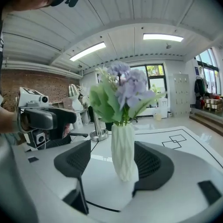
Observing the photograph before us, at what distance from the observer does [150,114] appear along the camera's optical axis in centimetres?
276.6

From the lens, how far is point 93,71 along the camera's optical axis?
315.3 cm

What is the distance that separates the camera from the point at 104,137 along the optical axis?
44.4 cm

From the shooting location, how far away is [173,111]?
2232 mm

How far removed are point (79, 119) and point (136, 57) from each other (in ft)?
12.239

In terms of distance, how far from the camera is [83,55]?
148.7 centimetres

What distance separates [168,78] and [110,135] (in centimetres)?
354.5

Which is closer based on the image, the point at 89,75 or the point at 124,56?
the point at 124,56

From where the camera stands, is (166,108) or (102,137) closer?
(102,137)

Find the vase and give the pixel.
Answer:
(124, 150)

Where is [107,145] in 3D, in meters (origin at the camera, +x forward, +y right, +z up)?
(0.380, -0.023, -0.212)

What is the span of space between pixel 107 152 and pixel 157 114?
2.806m

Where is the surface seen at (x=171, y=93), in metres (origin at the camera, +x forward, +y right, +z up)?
(2.220, 2.638, 0.768)

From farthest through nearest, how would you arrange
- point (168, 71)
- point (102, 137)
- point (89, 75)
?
1. point (89, 75)
2. point (168, 71)
3. point (102, 137)

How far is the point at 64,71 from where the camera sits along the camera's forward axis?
7.047ft

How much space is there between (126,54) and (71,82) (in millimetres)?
2918

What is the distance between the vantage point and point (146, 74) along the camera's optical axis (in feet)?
8.855

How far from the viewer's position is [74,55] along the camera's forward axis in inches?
55.98
